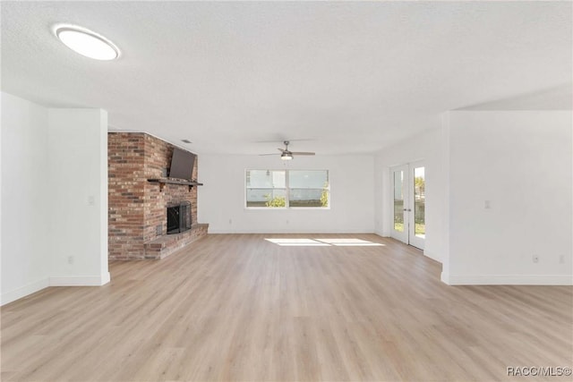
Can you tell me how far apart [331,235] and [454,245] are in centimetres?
418

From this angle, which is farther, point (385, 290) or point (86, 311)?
point (385, 290)

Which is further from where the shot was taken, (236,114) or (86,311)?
(236,114)

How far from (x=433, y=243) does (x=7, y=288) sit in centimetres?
671

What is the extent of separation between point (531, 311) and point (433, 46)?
10.2 ft

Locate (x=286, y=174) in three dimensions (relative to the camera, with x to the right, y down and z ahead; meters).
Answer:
(0.02, -0.54, 8.26)

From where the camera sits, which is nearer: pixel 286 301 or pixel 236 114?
pixel 286 301

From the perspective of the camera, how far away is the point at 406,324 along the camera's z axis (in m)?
2.51

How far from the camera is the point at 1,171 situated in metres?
3.00

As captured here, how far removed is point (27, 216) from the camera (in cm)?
329

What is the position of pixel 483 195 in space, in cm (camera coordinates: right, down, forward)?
(294, 7, 368)

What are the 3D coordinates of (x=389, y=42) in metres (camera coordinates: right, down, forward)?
(0.79, -1.15, 1.90)

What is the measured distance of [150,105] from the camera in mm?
3322

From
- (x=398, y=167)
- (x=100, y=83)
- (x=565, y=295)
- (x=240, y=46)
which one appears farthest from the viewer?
(x=398, y=167)

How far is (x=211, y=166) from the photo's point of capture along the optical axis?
8.04 m

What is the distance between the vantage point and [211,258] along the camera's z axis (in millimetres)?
4996

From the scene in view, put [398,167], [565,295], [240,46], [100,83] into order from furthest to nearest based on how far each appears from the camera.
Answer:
[398,167]
[565,295]
[100,83]
[240,46]

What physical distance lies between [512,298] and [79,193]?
6.10 m

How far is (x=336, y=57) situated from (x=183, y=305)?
3.11 metres

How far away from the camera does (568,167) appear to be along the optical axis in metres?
3.64

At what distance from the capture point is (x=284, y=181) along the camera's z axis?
827 cm

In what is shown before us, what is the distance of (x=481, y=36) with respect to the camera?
1831 millimetres

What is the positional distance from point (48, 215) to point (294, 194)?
6.02 metres
